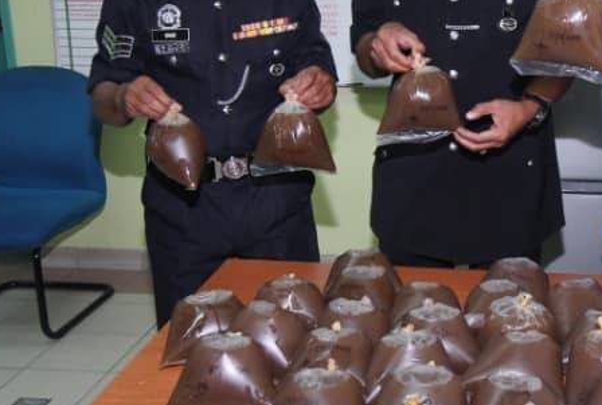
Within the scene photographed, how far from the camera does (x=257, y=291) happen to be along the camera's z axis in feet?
5.55

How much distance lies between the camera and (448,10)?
2179 millimetres

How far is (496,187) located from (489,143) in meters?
0.23

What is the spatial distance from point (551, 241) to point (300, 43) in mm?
1407

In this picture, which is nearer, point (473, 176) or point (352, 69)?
point (473, 176)

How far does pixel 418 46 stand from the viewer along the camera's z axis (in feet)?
6.17

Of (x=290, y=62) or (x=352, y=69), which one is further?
(x=352, y=69)

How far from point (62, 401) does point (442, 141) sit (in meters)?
1.74

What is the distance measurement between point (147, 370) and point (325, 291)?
35 centimetres

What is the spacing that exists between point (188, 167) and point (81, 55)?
8.13 ft

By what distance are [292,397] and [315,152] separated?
0.89 metres

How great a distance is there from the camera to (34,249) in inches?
146

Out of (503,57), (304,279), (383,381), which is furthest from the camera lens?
(503,57)

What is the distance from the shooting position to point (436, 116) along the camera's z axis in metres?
1.81

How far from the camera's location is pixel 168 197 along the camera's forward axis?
2.33m

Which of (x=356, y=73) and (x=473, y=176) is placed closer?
(x=473, y=176)

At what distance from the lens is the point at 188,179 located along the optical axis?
1.97 metres

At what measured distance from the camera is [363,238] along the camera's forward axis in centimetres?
410

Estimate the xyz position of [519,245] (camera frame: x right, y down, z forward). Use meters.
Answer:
(0.57, 0.11, 2.24)

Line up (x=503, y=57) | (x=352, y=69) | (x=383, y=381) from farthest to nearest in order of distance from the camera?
1. (x=352, y=69)
2. (x=503, y=57)
3. (x=383, y=381)

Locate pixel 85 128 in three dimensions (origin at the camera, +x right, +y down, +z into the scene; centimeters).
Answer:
(-88, -30, 384)

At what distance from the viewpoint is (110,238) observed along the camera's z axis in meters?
4.47

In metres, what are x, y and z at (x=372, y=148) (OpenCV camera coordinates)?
(0.33, -0.24, 4.00)
